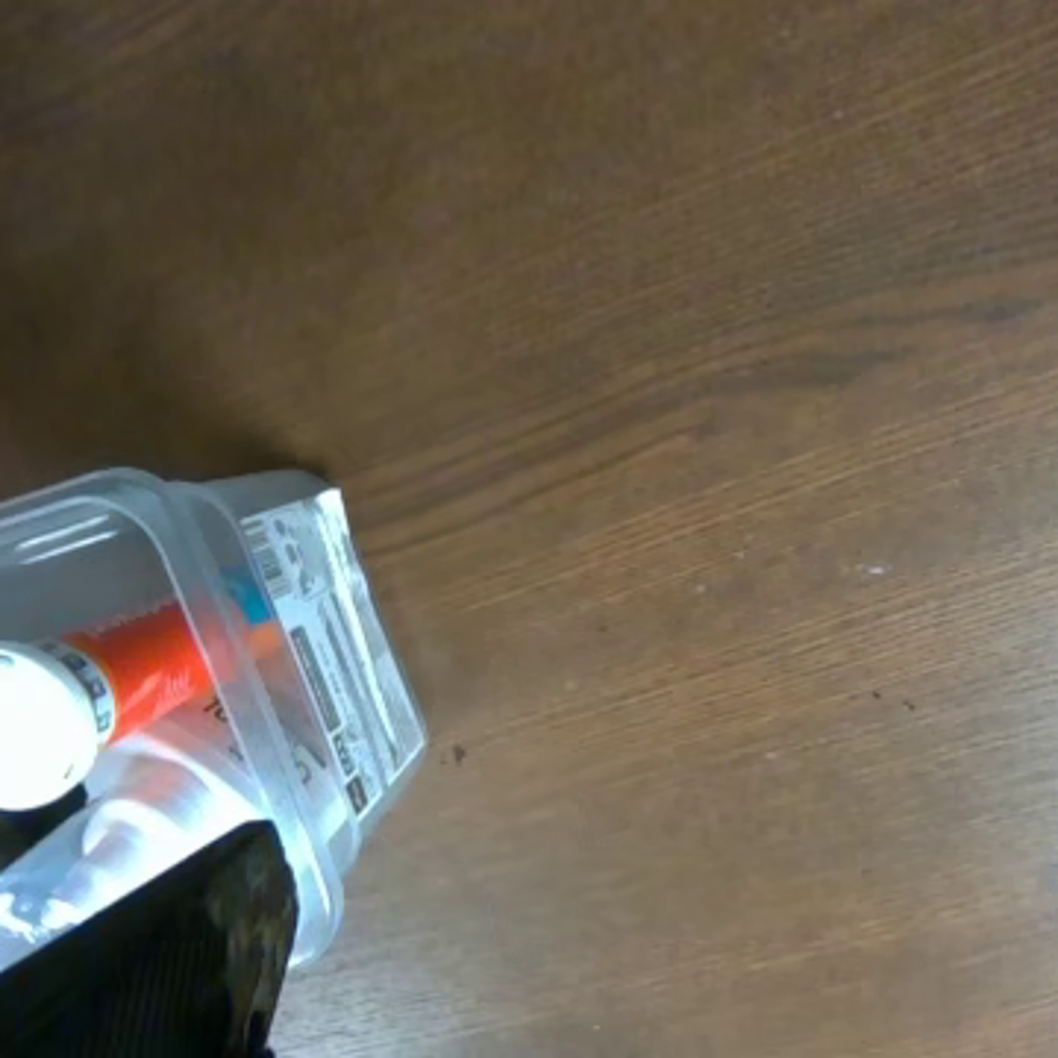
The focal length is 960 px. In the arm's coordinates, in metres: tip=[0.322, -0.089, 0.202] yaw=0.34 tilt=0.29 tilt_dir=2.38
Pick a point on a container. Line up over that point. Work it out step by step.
Container: at (30, 571)
Spot straight below the gripper: (755, 523)
Error right in the picture ≈ -0.260 m
Error up in the picture ≈ -0.026 m
Picture right, in the arm's axes = (cos(yaw), sin(yaw)) = (cos(0.34), sin(0.34)) = (0.943, 0.333)
Picture up, in the arm's axes = (-sin(yaw), cos(yaw)) = (-0.333, 0.943)
Move = error right × picture right + error up × picture up = -0.260 × (0.943, 0.333) + (-0.026) × (-0.333, 0.943) = (-0.237, -0.111) m
New position = tip + move = (0.322, -0.089) + (-0.237, -0.111) = (0.085, -0.200) m
Distance to move = √((-0.237)² + (-0.111)²) = 0.262 m
Lined up already (within 0.02 m)? 0.262 ≥ 0.02, so no
